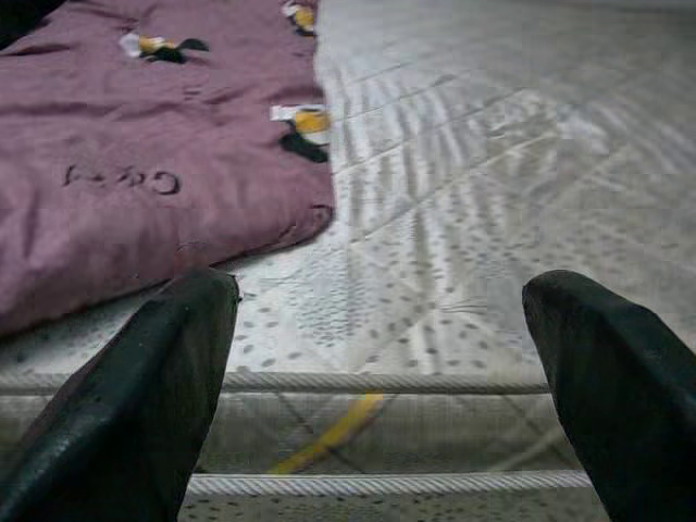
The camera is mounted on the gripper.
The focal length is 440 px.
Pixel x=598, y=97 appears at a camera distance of 74 cm.
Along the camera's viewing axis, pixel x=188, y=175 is 35 cm out.
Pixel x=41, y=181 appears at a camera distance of 31 cm.
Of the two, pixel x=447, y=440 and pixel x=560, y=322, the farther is pixel x=447, y=440.
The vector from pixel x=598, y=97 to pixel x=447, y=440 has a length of 69 cm.
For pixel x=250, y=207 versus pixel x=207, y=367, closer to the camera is pixel x=207, y=367.
